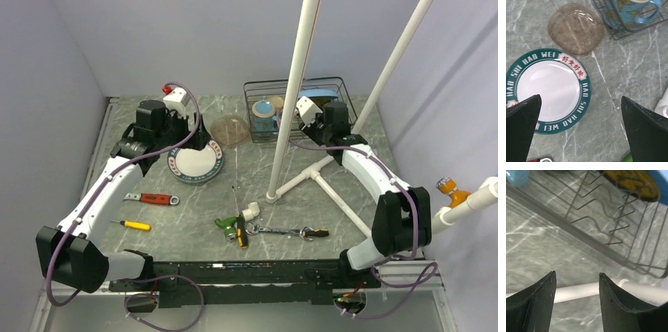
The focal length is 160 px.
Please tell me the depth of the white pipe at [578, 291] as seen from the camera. about 0.297m
